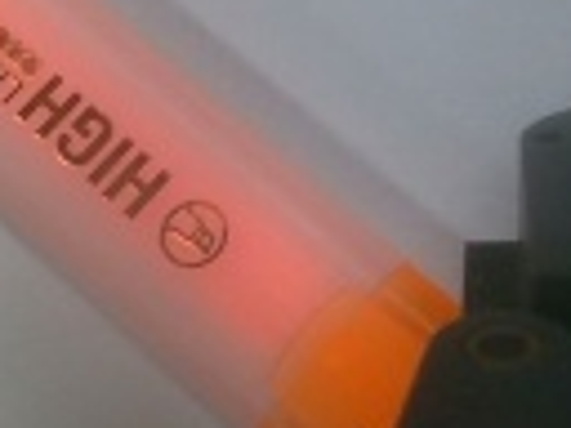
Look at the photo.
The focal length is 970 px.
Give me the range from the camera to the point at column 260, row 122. Approx. 124 mm
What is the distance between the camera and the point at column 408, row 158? Approx. 118 mm
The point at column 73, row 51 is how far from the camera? Approx. 118 mm
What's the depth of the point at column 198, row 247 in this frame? Approx. 108 mm
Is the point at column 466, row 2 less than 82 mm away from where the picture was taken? No
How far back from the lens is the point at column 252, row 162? Approx. 112 mm
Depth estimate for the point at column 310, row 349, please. Approx. 103 mm
